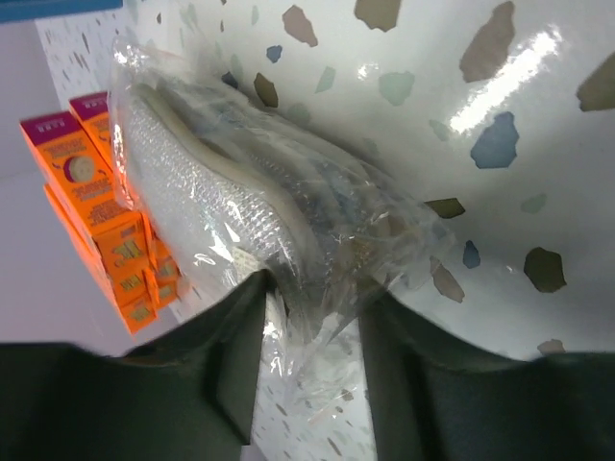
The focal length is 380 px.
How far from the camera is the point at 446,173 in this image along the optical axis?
127 millimetres

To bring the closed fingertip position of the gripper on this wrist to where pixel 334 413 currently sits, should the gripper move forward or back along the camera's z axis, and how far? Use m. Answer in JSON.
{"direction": "forward", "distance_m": 0.157}

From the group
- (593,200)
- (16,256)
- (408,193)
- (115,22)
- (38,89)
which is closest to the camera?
(593,200)

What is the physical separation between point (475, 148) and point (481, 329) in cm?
7.2

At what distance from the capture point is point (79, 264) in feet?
2.338

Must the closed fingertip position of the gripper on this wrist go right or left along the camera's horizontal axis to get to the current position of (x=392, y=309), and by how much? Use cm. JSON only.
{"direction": "right", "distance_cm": 2.2}

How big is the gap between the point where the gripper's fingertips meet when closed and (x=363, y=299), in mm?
39

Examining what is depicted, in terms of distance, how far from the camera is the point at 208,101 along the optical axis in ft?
0.532

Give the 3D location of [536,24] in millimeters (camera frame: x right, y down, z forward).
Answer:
(53, -51, 89)

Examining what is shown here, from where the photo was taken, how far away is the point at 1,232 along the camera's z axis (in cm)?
68.6

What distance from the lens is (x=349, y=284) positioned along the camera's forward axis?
0.123 meters

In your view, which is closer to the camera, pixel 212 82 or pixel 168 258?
pixel 212 82

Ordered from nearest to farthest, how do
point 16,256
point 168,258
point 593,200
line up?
point 593,200 < point 168,258 < point 16,256

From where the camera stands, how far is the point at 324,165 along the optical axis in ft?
0.447

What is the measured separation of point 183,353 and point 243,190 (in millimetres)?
68

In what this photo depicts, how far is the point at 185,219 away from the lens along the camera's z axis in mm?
166

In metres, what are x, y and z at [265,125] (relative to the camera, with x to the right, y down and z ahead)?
(-0.021, -0.046, 0.157)

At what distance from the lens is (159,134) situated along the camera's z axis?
158 mm

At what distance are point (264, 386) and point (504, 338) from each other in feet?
0.334

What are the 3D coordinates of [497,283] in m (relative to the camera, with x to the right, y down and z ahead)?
(0.064, 0.017, 0.131)

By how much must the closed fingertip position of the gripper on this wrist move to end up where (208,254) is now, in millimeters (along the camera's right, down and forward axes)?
(-45, -10, 14)

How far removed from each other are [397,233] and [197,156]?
80 mm

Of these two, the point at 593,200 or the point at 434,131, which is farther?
the point at 434,131

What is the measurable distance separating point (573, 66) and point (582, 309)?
7.0 cm

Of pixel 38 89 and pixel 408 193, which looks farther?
pixel 38 89

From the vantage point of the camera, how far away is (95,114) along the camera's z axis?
0.337 metres

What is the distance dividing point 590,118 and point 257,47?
136 millimetres
